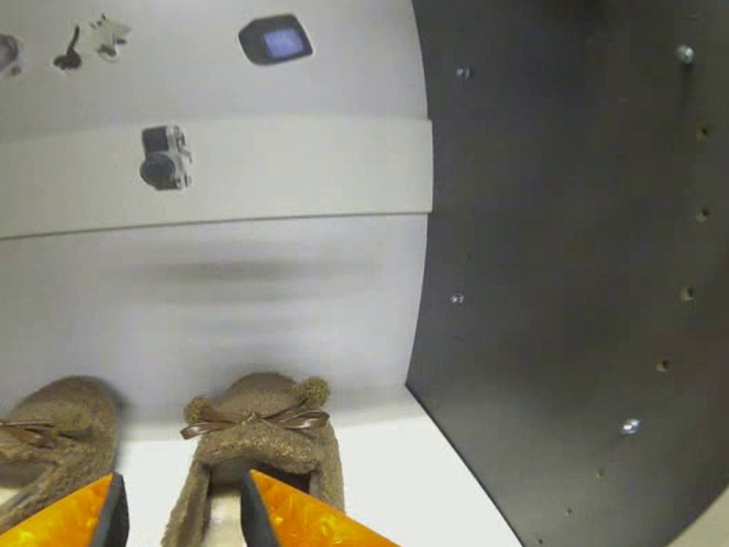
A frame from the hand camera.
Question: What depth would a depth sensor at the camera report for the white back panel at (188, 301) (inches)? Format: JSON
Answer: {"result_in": 11.0}

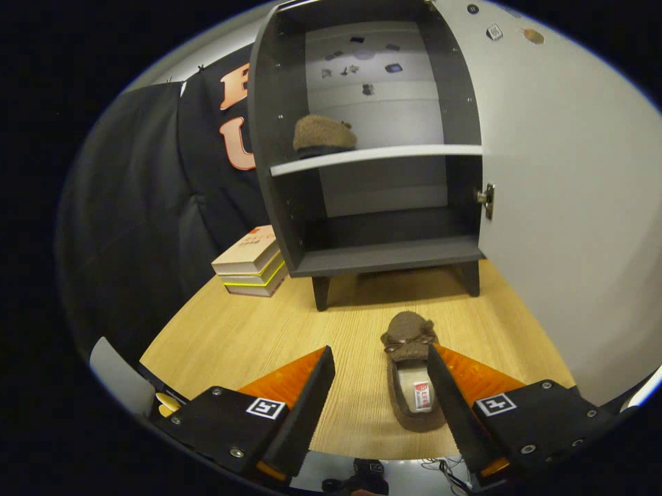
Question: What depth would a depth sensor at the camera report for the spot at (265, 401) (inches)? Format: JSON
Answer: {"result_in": 2.8}

